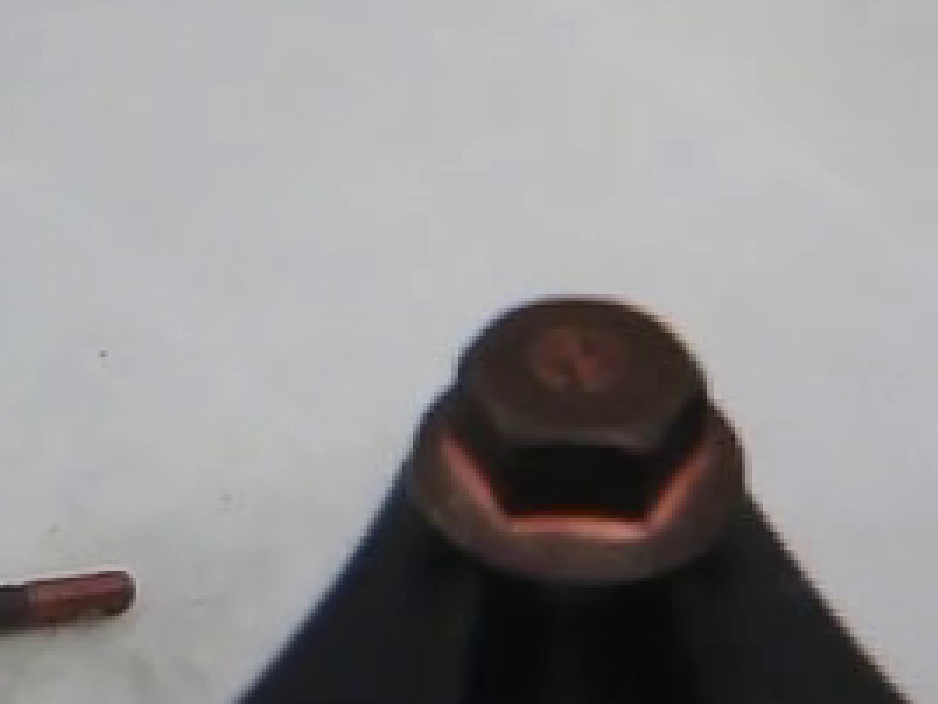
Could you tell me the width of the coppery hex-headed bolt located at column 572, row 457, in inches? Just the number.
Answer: 0.7
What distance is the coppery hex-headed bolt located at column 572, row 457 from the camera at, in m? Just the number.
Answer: 0.094
